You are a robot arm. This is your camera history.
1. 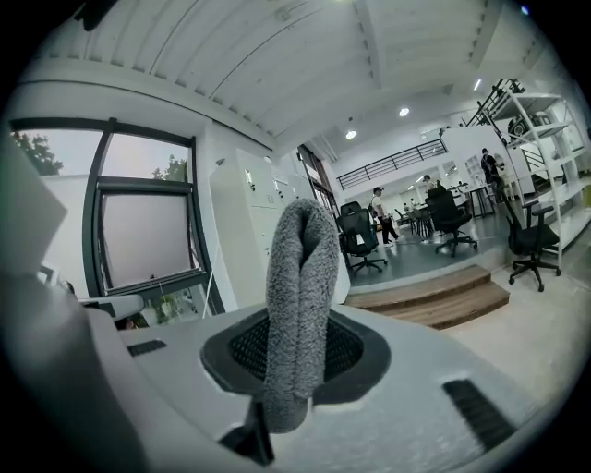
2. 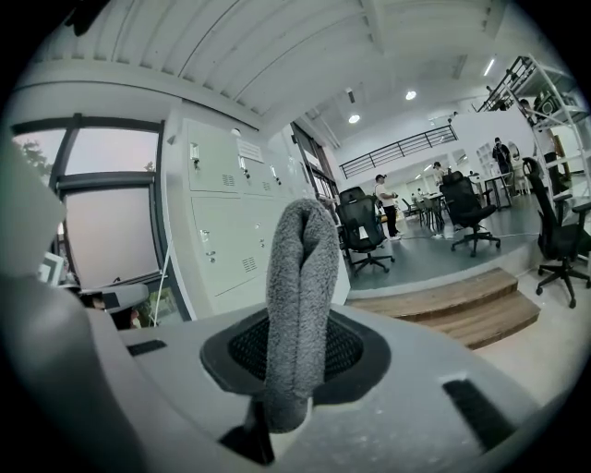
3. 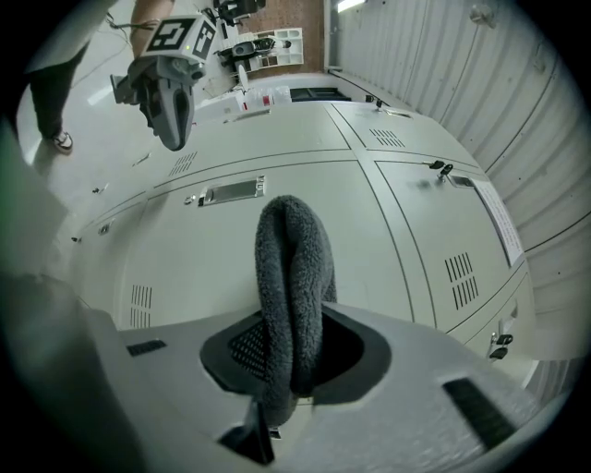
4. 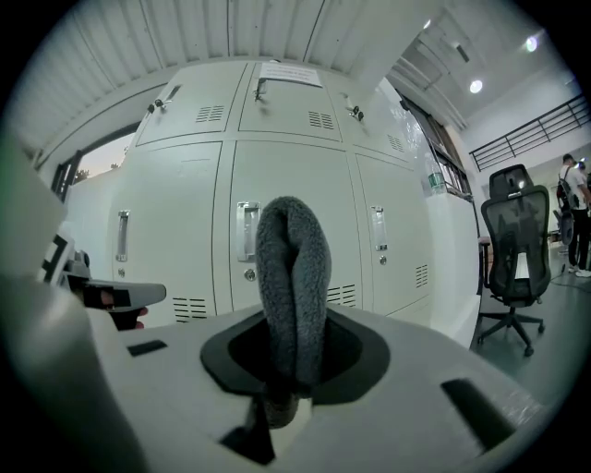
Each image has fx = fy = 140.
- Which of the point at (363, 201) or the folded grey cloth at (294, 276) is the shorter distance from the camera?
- The folded grey cloth at (294, 276)
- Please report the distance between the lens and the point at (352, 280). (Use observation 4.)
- About 27.0 cm
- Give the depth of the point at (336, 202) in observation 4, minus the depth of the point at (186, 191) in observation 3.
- 8.9 cm
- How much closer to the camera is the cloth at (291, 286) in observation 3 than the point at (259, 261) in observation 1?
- 72.1 cm
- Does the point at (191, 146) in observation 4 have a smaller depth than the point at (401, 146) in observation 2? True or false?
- True
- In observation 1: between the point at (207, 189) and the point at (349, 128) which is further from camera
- The point at (349, 128)
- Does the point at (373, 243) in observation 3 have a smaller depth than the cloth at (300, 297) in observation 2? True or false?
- False
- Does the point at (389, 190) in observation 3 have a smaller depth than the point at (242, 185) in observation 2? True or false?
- True
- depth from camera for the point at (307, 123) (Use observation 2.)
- About 415.3 cm
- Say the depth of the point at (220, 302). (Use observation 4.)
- About 21.3 cm
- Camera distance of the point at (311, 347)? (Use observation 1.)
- About 6.2 cm
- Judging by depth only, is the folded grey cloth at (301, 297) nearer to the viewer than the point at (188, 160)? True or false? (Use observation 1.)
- True
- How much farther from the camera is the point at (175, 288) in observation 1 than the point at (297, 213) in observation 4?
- 77.2 cm
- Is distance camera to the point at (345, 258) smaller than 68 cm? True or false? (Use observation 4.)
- True
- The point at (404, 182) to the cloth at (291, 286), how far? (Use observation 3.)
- About 22.6 cm
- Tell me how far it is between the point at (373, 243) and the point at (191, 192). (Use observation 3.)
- About 27.6 cm
